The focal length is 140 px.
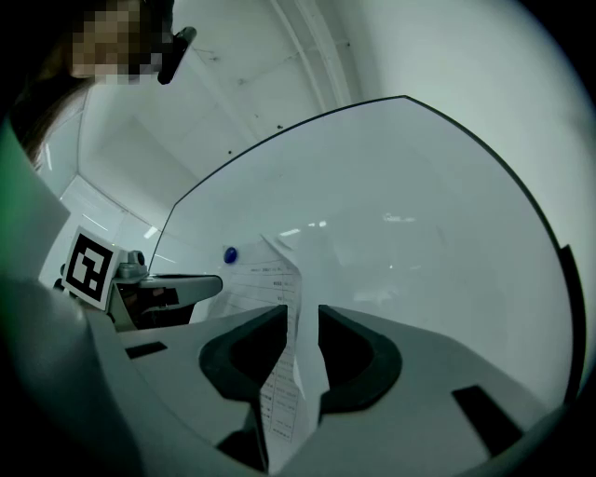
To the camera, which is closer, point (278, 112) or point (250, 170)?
point (250, 170)

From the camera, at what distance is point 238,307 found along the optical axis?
0.174 m

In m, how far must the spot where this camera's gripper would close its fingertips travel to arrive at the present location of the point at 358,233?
0.112

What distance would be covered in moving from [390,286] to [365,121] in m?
0.379

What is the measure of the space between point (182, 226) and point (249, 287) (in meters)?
0.453

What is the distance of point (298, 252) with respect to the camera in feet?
0.599

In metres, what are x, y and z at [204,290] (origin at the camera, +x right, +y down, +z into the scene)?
(-0.116, 0.064, 0.147)

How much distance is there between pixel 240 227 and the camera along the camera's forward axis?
0.263m

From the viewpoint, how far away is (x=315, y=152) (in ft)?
0.928

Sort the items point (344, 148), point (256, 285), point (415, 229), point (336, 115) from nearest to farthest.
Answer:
point (415, 229) < point (256, 285) < point (344, 148) < point (336, 115)

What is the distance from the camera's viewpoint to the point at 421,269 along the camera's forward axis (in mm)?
114

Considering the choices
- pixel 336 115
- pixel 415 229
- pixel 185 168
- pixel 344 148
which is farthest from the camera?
pixel 185 168

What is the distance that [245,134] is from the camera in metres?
1.913

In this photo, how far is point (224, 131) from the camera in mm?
1815

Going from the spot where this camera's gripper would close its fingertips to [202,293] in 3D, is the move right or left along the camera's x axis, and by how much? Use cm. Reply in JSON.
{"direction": "left", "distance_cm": 11.1}

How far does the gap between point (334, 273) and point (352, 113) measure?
454 millimetres

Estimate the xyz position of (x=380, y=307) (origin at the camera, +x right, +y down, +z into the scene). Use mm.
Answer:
(78, 68, 117)

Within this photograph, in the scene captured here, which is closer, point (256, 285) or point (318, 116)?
point (256, 285)

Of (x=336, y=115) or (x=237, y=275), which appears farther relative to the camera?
(x=336, y=115)

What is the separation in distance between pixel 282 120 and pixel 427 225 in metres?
2.488

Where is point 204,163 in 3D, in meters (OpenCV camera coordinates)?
(-1.849, -1.439, 2.248)

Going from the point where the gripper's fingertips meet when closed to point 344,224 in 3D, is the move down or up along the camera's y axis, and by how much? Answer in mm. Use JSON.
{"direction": "up", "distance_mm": 69}

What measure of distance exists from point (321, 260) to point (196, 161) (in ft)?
10.571

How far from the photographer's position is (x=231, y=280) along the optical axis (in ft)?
0.682

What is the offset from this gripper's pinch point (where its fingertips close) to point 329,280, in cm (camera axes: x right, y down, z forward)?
(4.0, -0.5, 4.4)

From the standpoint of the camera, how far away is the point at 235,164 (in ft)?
1.514

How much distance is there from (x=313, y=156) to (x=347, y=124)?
0.505ft
